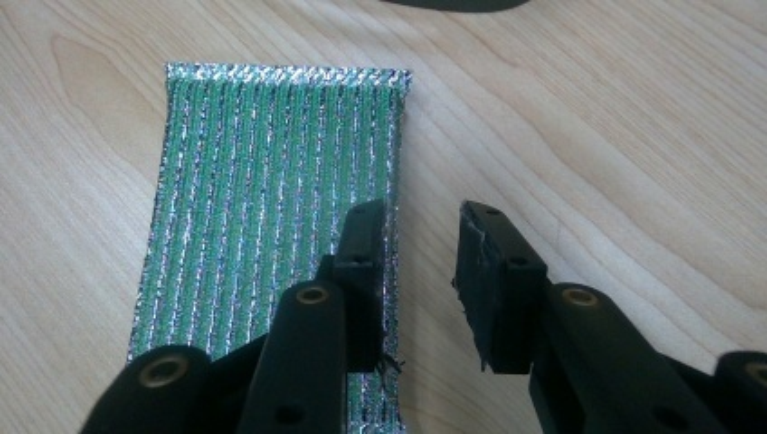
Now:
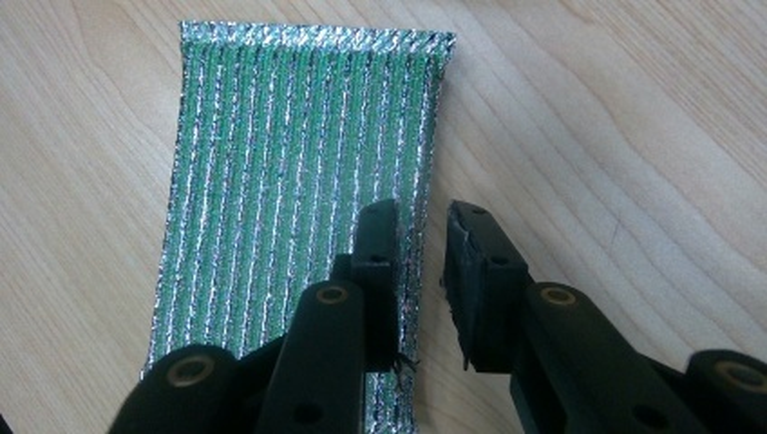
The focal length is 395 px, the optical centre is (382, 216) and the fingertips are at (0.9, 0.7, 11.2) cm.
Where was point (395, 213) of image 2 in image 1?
[381, 214]
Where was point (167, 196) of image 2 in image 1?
[148, 219]
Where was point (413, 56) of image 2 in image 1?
[378, 88]
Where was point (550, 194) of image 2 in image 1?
[501, 201]
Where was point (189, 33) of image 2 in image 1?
[174, 73]
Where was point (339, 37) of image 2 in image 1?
[312, 74]
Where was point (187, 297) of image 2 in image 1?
[168, 313]
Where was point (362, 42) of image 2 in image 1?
[333, 78]
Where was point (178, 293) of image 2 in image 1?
[158, 310]
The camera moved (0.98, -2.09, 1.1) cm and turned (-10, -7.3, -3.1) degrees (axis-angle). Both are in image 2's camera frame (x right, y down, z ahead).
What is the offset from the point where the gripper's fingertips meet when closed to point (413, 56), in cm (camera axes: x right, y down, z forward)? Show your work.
Match in image 1: (378, 88)
Lens distortion: small
With the camera's turn undone = (378, 88) rotated by (10, 7.3, 3.1) degrees = (440, 6)
Shift in y = 6 - 56 = -50 px
Pixels from centre = 6 - 216 = -210 px
Depth = (focal length · move down - pixels from centre · move ahead) / shift = (395 · (-2.09) - (-210) · 1.1) / (-50) = (-825.55 - (-231)) / (-50) = -594.55 / (-50) = 11.9 cm
Right of the camera = (x - centre x) · depth / focal length = (413 - 382) · 11.9 / 395 = 0.9 cm
Down from the camera = (y - centre y) · depth / focal length = (56 - 216) · 11.9 / 395 = -4.8 cm
From the fingertips = (right, down, depth) - fingertips = (0.9, -4.8, 11.9) - (0.9, 0.7, 11.2) = (0.0, -5.5, 0.7) cm
Would closing now pinch that exact spot? no
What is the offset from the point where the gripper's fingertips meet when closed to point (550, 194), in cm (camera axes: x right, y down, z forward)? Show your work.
Match in image 1: (501, 201)
Lens distortion: small
With the camera's turn undone = (501, 201) rotated by (10, 7.3, 3.1) degrees = (564, 137)
Shift in y = 137 - 194 = -57 px
Pixels from centre = 137 - 216 = -79 px
Depth = (focal length · move down - pixels from centre · move ahead) / shift = (395 · (-2.09) - (-79) · 1.1) / (-57) = (-825.55 - (-86.9)) / (-57) = -738.65 / (-57) = 13.0 cm
Right of the camera = (x - centre x) · depth / focal length = (550 - 382) · 13.0 / 395 = 5.5 cm
Down from the camera = (y - centre y) · depth / focal length = (194 - 216) · 13.0 / 395 = -0.7 cm
From the fingertips = (right, down, depth) - fingertips = (5.5, -0.7, 13.0) - (0.9, 0.7, 11.2) = (4.6, -1.4, 1.8) cm
Would closing now pinch that exact spot? no
